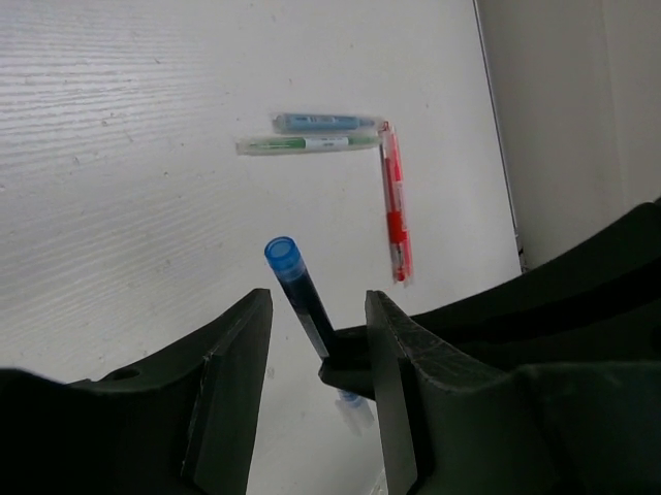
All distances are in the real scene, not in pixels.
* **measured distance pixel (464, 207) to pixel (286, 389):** 319 millimetres
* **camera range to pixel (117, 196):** 211 millimetres
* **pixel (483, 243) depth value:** 531 millimetres
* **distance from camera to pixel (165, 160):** 230 millimetres
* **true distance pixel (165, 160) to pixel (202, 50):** 76 millimetres
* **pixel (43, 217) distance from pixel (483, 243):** 479 millimetres
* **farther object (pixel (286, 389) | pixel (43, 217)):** Pixel (286, 389)
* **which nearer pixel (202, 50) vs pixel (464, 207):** Pixel (202, 50)
